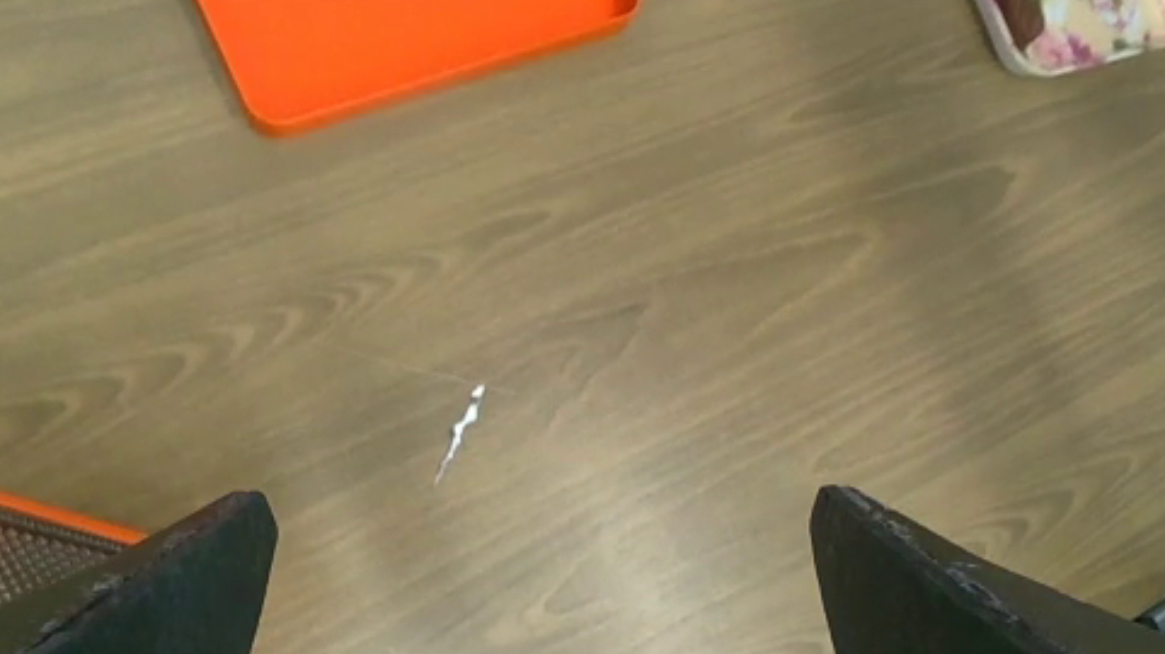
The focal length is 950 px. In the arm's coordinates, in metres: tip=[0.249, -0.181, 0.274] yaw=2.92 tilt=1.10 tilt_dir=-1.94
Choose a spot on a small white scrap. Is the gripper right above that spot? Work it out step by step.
Small white scrap: pixel (473, 412)
Going straight down, the gripper lands at: (379, 559)
Offset right in the image ≈ 0.040 m
Offset up in the image ≈ 0.064 m
Image right, in the arm's axes = (cos(yaw), sin(yaw)) = (cos(2.92), sin(2.92)) = (-0.976, 0.220)
Image up, in the arm's axes = (-sin(yaw), cos(yaw)) = (-0.220, -0.976)
Move = offset right × image right + offset up × image up = 0.040 × (-0.976, 0.220) + 0.064 × (-0.220, -0.976) = (-0.053, -0.054) m
New position = tip + move = (0.249, -0.181) + (-0.053, -0.054) = (0.196, -0.235) m
Distance to move = √((-0.053)² + (-0.054)²) = 0.076 m
Lined up (within 0.02 m)? 0.076 ≥ 0.02, so no
